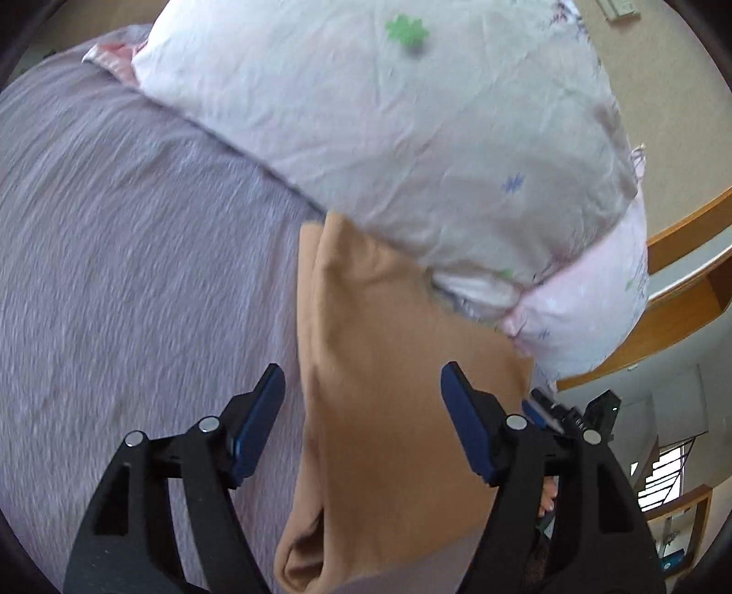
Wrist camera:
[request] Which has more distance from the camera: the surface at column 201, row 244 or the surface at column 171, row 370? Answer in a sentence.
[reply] Measured from the camera, the farther of the surface at column 171, row 370 and the surface at column 201, row 244 is the surface at column 201, row 244.
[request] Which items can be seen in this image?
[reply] Tan cloth, bedsheet, pillows, gripper fingers, wooden shelving
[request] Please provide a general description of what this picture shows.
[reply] The picture shows a folded tan cloth lying on a greyish-purple bedsheet beside pale patterned pillows, with black gripper fingers in the foreground.
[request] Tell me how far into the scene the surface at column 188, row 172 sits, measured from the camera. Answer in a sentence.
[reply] From the lens, the surface at column 188, row 172 is about 158 mm away.
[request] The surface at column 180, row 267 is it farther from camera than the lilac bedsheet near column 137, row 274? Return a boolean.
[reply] True
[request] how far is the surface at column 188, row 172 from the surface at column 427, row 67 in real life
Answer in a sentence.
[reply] A straight line from the surface at column 427, row 67 to the surface at column 188, row 172 would be 181 mm long.
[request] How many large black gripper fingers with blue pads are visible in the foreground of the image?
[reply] There are two large black gripper fingers with blue pads in the foreground.
